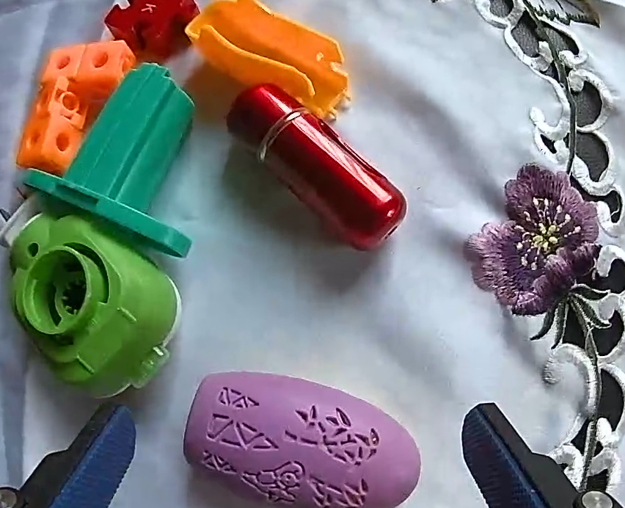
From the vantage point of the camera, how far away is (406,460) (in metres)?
0.123

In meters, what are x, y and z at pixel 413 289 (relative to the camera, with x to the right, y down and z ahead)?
(0.035, 0.012, 0.156)

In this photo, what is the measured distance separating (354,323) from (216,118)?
0.099 metres

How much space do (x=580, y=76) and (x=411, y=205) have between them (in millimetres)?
110

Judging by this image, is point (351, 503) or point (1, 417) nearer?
point (351, 503)

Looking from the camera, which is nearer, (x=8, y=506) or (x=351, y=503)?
(x=8, y=506)

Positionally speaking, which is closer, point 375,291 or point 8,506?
point 8,506

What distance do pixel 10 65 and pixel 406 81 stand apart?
208 millimetres

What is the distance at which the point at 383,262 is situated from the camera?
15.9 cm

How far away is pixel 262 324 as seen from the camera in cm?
15.7

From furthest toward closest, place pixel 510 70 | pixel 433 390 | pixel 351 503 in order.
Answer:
pixel 510 70 > pixel 433 390 > pixel 351 503

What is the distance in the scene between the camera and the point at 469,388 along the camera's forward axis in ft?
0.479

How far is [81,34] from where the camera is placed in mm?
193

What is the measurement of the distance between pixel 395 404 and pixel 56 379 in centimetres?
13.1

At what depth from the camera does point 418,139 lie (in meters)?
0.169

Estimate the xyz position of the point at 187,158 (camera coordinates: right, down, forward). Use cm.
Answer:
(-5.0, -3.8, 17.4)

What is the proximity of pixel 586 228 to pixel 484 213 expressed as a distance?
4.4 centimetres

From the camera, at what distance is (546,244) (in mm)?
156

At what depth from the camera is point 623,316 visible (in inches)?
5.77

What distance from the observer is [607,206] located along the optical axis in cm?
15.6

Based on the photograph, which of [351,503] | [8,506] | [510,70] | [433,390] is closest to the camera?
[8,506]

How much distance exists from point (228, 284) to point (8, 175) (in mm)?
125

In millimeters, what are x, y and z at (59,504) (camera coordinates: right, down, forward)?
(-49, 48, 67)
